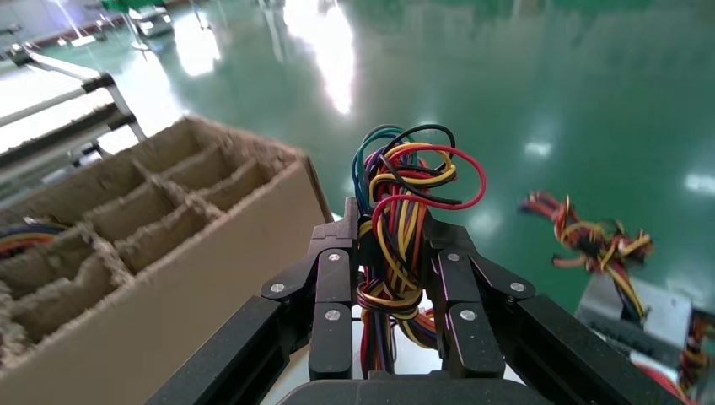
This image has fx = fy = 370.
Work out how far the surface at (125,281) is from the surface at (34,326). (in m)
It comes to 0.083 m.
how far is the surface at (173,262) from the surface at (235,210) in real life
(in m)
Just about 0.069 m.
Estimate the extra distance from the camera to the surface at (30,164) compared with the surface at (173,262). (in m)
by 0.624 m
